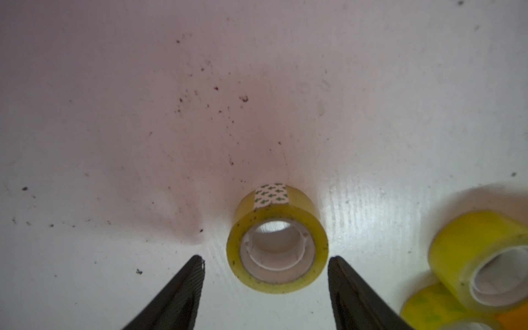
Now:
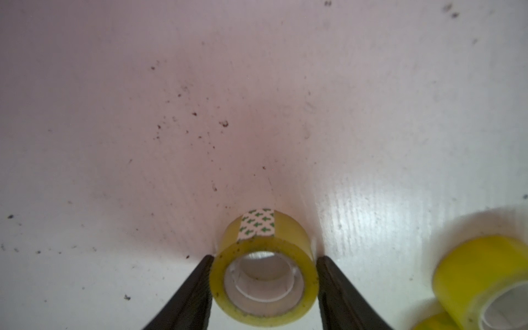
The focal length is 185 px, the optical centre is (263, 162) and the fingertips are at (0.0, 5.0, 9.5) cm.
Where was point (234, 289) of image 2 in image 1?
[248, 258]
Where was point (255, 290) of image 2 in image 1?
[267, 260]
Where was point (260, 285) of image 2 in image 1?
[271, 256]
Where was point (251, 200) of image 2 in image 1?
[265, 175]
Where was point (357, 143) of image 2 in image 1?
[367, 121]
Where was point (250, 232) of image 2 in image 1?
[265, 201]
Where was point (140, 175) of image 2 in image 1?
[159, 147]
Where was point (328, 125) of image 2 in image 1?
[341, 103]
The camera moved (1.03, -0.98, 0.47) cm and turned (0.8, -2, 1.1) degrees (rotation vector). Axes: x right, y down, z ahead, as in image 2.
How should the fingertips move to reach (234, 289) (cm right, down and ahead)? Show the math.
In image 1: (248, 258)
Lens distortion: small
Without the rotation = (248, 258) rotated by (-0.8, 2, -1.1) degrees = (256, 261)
Shift in y = 261 - 289 = -28 px
Pixels from centre = 261 - 162 = 99 px
Depth = (focal length × move down - pixels from centre × move ahead) / shift = (185 × (-0.98) - 99 × 0.47) / (-28) = (-181.3 - 46.53) / (-28) = -227.83 / (-28) = 8.1 cm
Right of the camera ≈ -1.3 cm
Down from the camera ≈ 5.2 cm
From the fingertips = (right, down, depth) - fingertips = (-1.3, 5.2, 8.1) - (0.0, 5.0, 9.5) = (-1.3, 0.2, -1.4) cm
Between the fingers? yes
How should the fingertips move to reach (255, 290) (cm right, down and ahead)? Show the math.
In image 1: (267, 260)
Lens distortion: small, but non-square pixels can throw off triangulation
Estimated depth ≈ 9.2 cm
Right of the camera ≈ -0.4 cm
Down from the camera ≈ 6.0 cm
From the fingertips = (right, down, depth) - fingertips = (-0.4, 6.0, 9.2) - (0.0, 5.0, 9.5) = (-0.4, 1.0, -0.3) cm
Between the fingers? yes
